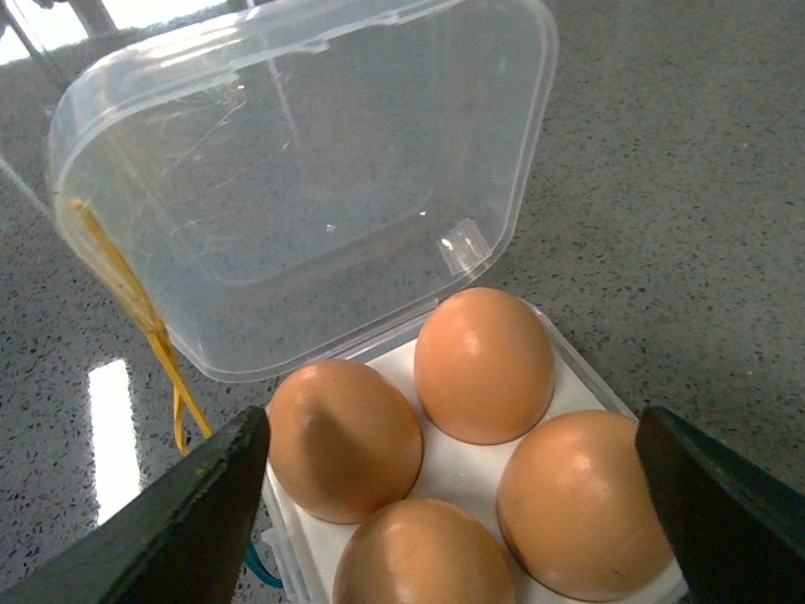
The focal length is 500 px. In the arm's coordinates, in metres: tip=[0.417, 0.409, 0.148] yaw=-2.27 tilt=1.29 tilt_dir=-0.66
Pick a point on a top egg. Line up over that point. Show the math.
Top egg: at (484, 355)
Where the gripper would land: (451, 506)
Error right in the picture: about 0.011 m
Error up in the picture: about 0.029 m
Picture right, in the arm's axes = (cos(yaw), sin(yaw)) = (cos(-2.27), sin(-2.27)) = (-0.644, -0.765)
Picture up, in the arm's axes = (-sin(yaw), cos(yaw)) = (0.765, -0.644)
Move = error right * picture right + error up * picture up = 0.011 * (-0.644, -0.765) + 0.029 * (0.765, -0.644) = (0.015, -0.027) m
Target = tip + move = (0.417, 0.409) + (0.015, -0.027) = (0.432, 0.382) m
Distance to move = sqrt(0.015^2 + (-0.027)^2) = 0.031 m
Lined up before the move (within 0.02 m)? 0.031 >= 0.02, so no
